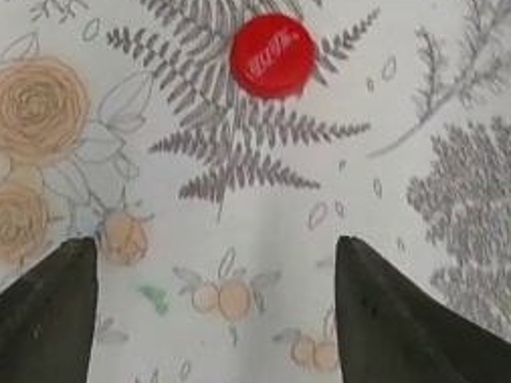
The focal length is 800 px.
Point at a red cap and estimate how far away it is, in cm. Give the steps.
Location: (271, 55)
Endpoints: (231, 56), (314, 56)
Size in pixels = 314 − 231 = 83 px
Real size ≈ 2.9 cm
Depth = focal length × real size ÷ size in pixels = 800 × 2.9 ÷ 83 = 28.0 cm
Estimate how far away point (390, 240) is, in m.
0.28
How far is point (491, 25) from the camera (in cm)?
28.9
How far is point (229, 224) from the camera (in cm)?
27.8
